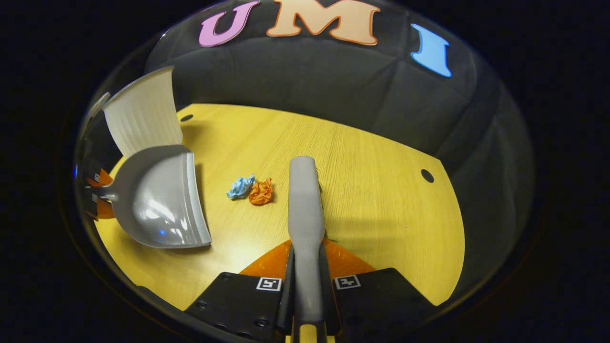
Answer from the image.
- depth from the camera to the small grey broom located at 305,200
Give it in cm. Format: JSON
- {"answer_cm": 13.5}
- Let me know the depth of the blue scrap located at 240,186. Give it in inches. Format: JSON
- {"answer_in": 9.7}
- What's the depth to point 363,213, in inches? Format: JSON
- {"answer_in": 10.4}
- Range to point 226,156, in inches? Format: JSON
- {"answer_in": 12.5}
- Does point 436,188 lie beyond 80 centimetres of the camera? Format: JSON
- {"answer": false}
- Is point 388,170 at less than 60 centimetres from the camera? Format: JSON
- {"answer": true}
